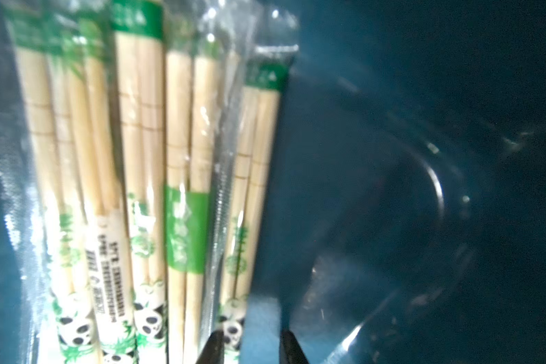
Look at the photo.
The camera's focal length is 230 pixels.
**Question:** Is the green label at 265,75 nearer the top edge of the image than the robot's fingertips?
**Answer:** yes

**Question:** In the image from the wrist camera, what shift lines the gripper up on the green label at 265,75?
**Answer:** 0.3 centimeters to the right / 8.9 centimeters up

